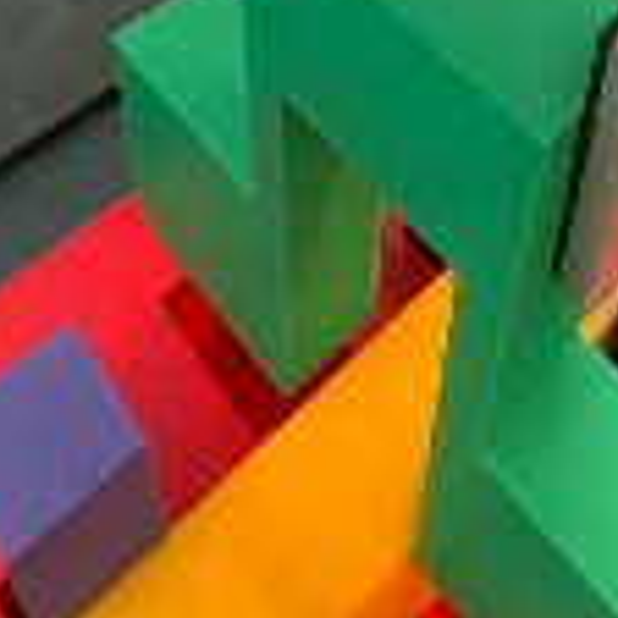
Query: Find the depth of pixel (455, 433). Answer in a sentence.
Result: It's 0.156 m away.
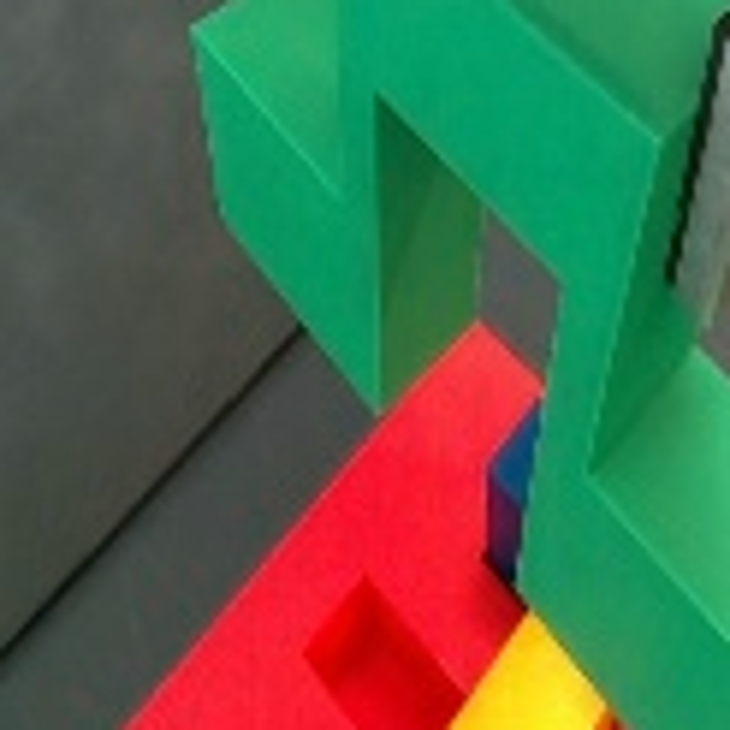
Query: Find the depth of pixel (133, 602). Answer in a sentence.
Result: It's 0.448 m away.
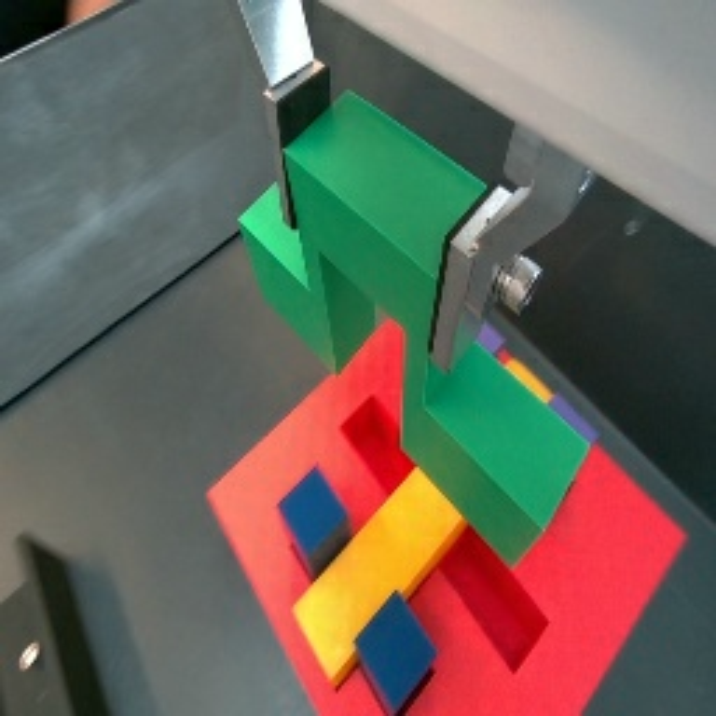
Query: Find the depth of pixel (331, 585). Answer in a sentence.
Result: It's 0.255 m away.
